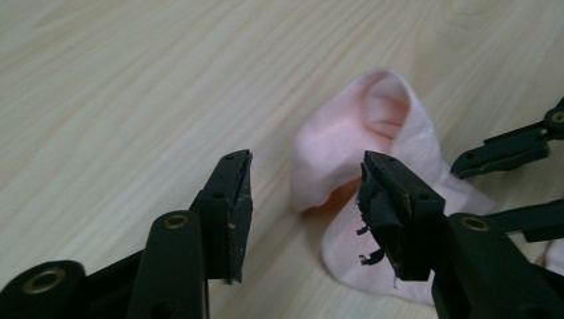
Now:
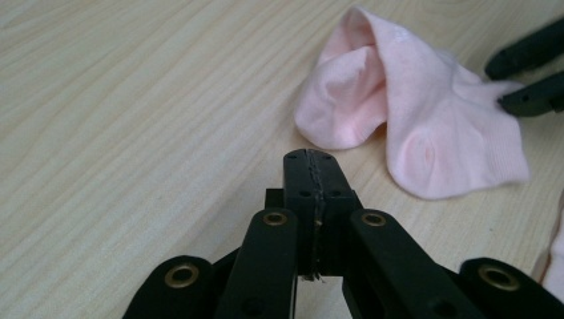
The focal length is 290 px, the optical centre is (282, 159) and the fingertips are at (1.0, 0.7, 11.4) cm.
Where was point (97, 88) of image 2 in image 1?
[133, 90]
